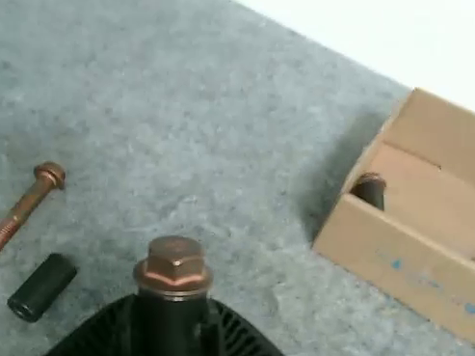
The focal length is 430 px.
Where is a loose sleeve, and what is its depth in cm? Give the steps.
Pixel: (41, 286)
Edges: (30, 275), (55, 298)
Span in the image = √((55 - 30)² + (298 - 275)²) = 34 px
Actual span ≈ 1.8 cm
Depth = focal length · actual span / span in the image = 430 · 1.8 / 34 = 22.8 cm
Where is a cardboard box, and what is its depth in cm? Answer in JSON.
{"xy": [399, 255], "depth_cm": 23.8}
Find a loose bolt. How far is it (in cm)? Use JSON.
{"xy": [18, 214], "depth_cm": 25.0}
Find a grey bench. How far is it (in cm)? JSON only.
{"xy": [212, 110], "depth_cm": 35.5}
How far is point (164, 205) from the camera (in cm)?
28.2
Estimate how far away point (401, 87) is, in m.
0.424
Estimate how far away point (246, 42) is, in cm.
43.4
